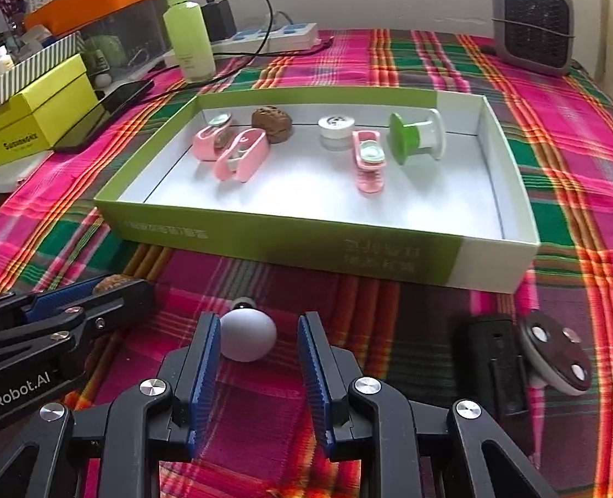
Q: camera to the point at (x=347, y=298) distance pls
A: The range from the camera to the point at (x=347, y=298) is 15.9 cm.
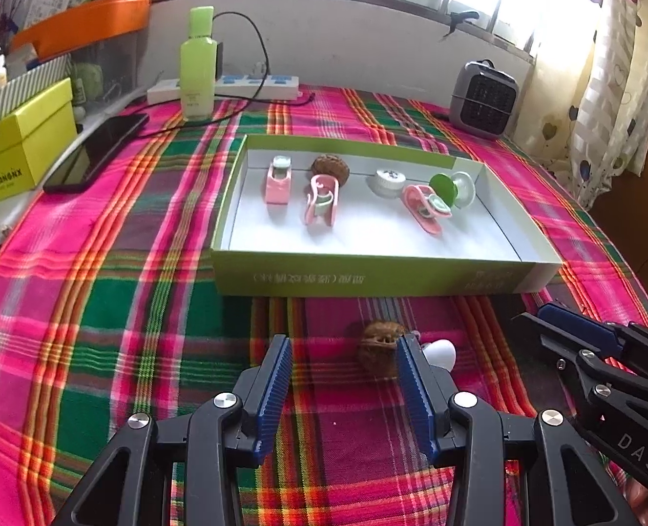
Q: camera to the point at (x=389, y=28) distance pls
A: The range from the camera to the point at (x=389, y=28) is 49.4 cm.
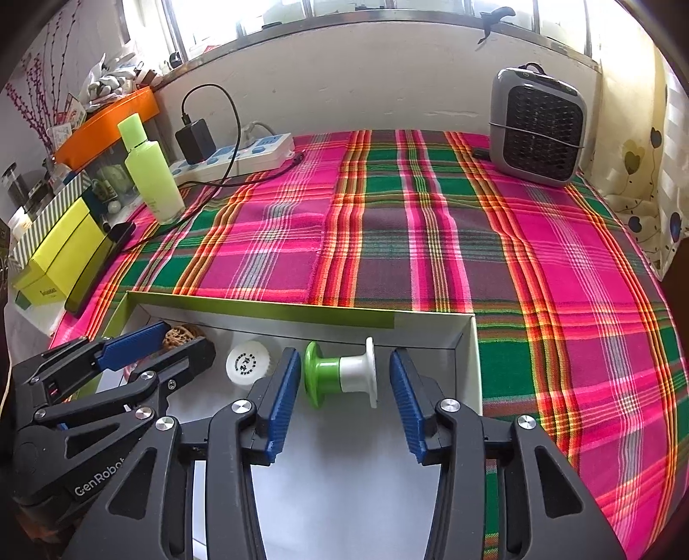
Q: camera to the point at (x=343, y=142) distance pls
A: The range from the camera to the point at (x=343, y=142) is 34.2 cm.
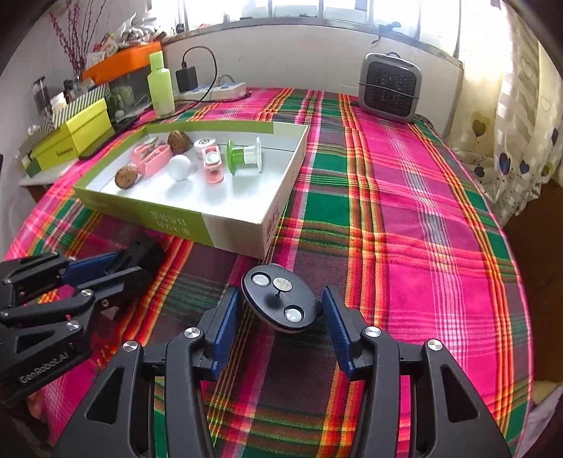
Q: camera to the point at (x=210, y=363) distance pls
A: The range from the camera to the point at (x=210, y=363) is 6.7 cm.
